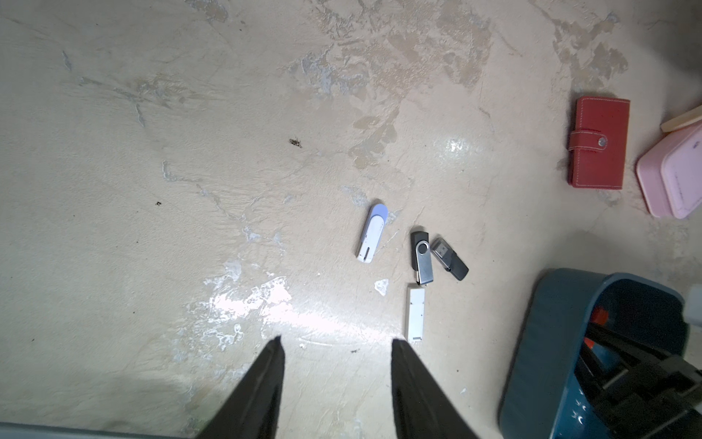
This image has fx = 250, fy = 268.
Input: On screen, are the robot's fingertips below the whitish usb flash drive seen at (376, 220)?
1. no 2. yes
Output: 2
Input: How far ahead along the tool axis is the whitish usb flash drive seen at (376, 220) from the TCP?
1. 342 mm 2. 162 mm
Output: 2
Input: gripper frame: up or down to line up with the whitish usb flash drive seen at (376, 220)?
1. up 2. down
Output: 2
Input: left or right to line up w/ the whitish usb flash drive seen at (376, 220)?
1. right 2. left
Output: 1
